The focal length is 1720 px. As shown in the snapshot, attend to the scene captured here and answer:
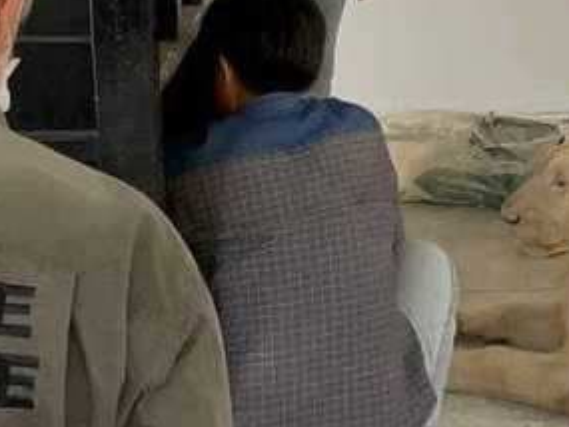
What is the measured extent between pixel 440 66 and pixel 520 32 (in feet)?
0.93

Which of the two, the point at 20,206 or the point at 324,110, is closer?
the point at 20,206

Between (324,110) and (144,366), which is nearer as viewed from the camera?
(144,366)

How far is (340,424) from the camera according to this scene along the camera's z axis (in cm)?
294

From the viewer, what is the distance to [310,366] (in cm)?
289

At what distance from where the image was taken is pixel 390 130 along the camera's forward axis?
541 cm

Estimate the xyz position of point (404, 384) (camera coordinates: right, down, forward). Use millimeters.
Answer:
(209, 298, 3029)

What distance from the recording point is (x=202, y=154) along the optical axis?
2795 mm

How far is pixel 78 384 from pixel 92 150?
3.78 ft

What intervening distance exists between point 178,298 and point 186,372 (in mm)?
57

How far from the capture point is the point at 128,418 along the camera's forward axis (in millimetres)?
1296

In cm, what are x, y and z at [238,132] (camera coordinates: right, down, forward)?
(-7, -13, 280)

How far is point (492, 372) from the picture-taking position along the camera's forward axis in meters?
3.83

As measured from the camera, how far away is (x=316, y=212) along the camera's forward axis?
2.84 m

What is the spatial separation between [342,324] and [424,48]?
2.82 metres

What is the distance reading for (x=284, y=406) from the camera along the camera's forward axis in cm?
290

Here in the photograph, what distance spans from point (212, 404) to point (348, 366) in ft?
5.27

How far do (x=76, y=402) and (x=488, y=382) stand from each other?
2.64 m

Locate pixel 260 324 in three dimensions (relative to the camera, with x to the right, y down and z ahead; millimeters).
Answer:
(-40, 183, 2867)

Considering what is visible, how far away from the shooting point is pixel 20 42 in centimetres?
239
